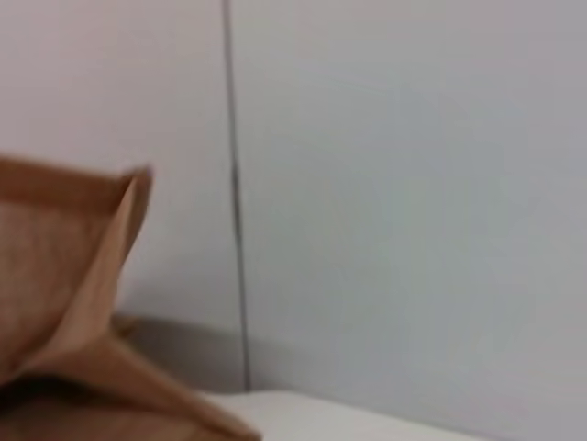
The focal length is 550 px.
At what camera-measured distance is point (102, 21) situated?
387mm

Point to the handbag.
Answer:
(64, 277)

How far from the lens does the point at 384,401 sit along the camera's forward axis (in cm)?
38.3

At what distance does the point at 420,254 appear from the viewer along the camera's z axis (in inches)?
13.53

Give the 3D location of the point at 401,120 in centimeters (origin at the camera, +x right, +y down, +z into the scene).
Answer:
(5.9, -5.9, 32.3)

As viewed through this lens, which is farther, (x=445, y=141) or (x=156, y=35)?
(x=156, y=35)

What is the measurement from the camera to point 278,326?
40.5 cm

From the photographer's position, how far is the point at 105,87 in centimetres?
40.5

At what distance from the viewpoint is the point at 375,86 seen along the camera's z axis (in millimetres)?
323

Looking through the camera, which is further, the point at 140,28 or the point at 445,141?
the point at 140,28

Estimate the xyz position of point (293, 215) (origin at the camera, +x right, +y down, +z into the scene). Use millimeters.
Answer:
(-4, -4, 373)

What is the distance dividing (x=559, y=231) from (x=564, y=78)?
0.082 meters

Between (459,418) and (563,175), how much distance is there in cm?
17.0

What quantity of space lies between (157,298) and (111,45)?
0.635 ft

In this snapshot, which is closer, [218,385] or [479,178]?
[479,178]

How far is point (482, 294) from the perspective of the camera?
33.5 centimetres

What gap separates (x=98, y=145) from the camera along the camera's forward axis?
1.395 ft

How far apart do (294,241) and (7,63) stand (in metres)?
0.272
